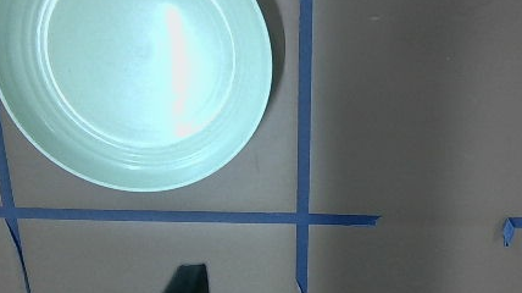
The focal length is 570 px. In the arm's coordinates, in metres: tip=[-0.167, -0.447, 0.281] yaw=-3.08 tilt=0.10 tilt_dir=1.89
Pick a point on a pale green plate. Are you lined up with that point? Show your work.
Pale green plate: at (128, 43)
Spot straight below the gripper: (351, 78)
Offset right in the picture ≈ -0.162 m
Offset up in the picture ≈ 0.031 m
Picture right, in the arm's axes = (cos(yaw), sin(yaw)) = (cos(-3.08), sin(-3.08)) = (-0.998, -0.062)
Picture up, in the arm's axes = (-sin(yaw), cos(yaw)) = (0.062, -0.998)
Move = offset right × picture right + offset up × picture up = -0.162 × (-0.998, -0.062) + 0.031 × (0.062, -0.998) = (0.164, -0.021) m
Target = tip + move = (-0.167, -0.447) + (0.164, -0.021) = (-0.003, -0.468) m
Length of the move = √(0.164² + (-0.021)²) = 0.165 m
Lined up (within 0.02 m)? 0.165 ≥ 0.02, so no
